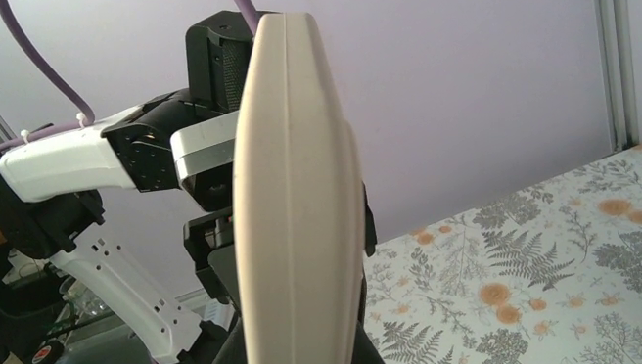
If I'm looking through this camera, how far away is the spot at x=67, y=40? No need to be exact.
26 inches.

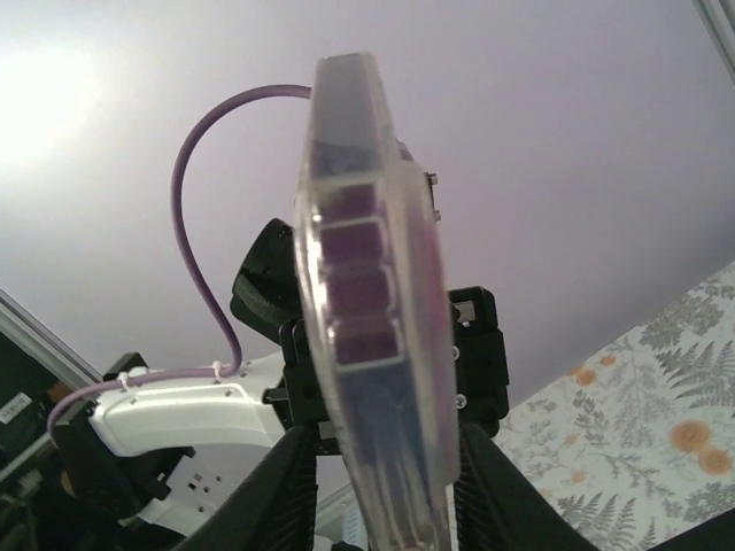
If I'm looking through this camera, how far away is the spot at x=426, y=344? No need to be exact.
3 inches.

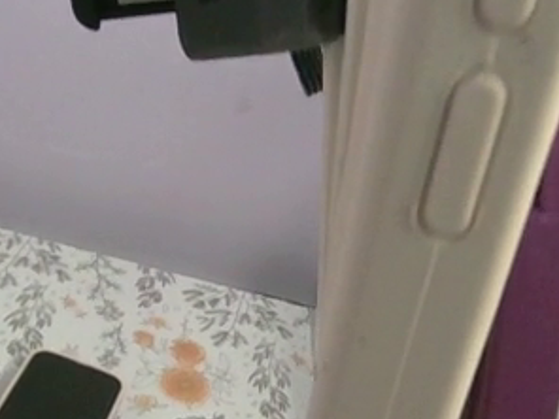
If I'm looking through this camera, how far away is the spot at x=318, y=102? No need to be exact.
29 inches.

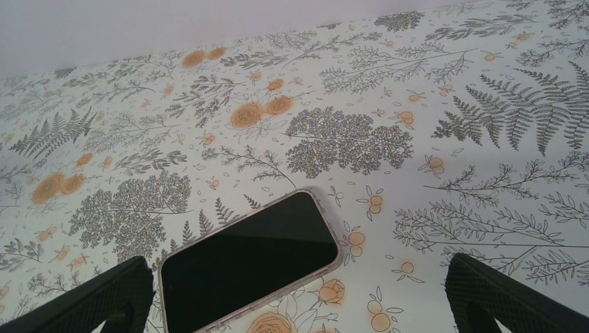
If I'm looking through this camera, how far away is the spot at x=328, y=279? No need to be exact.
9 inches.

